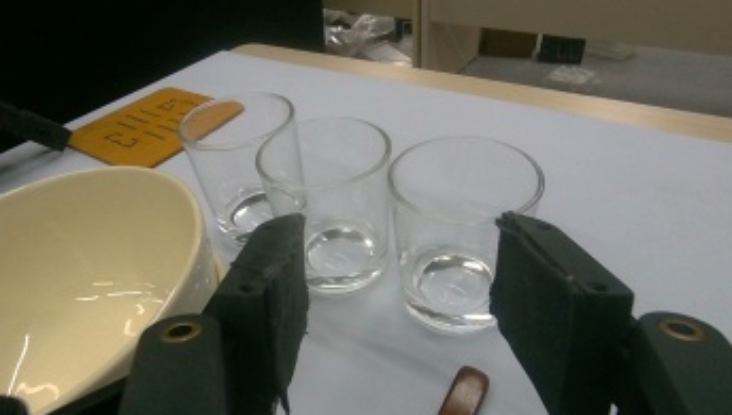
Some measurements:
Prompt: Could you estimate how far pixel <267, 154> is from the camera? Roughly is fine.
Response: Close to 26 centimeters.

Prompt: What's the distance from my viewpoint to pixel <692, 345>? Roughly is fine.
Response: It's about 6 centimeters away.

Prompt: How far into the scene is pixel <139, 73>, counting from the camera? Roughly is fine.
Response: Its depth is about 110 centimeters.

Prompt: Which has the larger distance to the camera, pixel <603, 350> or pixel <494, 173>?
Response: Pixel <494, 173>, it's more distant.

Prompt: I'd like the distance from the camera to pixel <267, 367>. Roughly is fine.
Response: That's 7 centimeters.

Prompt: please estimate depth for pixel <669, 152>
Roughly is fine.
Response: Close to 37 centimeters.

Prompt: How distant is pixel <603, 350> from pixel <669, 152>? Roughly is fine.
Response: That's roughly 37 centimeters.

